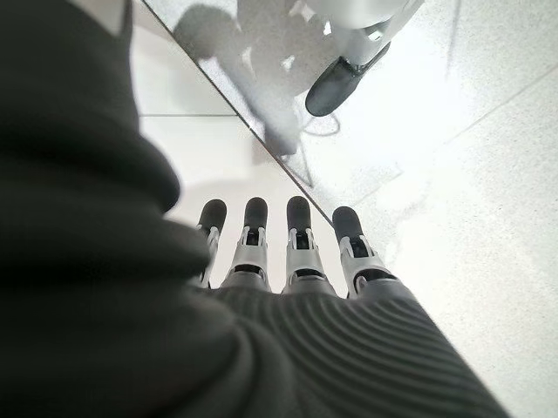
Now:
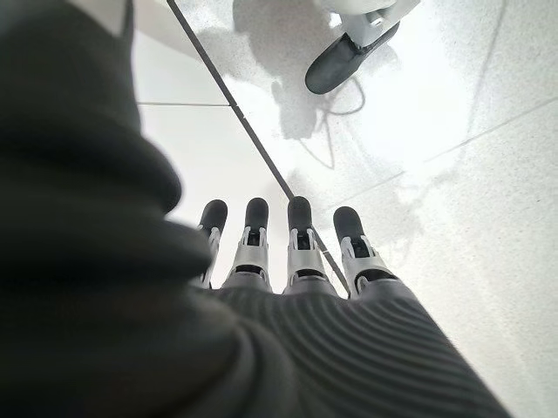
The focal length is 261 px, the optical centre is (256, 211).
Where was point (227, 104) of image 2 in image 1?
[234, 115]
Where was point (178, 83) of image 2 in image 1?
[186, 97]
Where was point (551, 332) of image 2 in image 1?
out of view
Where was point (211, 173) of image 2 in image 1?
[234, 181]
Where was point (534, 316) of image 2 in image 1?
out of view
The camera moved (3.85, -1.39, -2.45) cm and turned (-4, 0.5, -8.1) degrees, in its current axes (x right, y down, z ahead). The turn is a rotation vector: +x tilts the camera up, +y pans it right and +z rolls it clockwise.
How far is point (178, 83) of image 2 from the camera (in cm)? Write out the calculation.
In image 1: (186, 97)
Lens distortion: small
With the camera's turn undone = (186, 97) rotated by (4, -0.5, 8.1) degrees = (200, 65)
Parallax in x = 200 - 178 = 22 px
Pixels from centre = 200 - 256 = -56 px
Depth = (focal length · move right - pixels from centre · move ahead) / parallax = (261 · 3.85 - (-56) · (-2.45)) / 22 = (1004.85 - 137.2) / 22 = 867.65 / 22 = 39.4 cm
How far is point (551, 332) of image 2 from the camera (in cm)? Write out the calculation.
In image 1: out of view, so can't triangulate
Depth by eye ≈ 52.8 cm
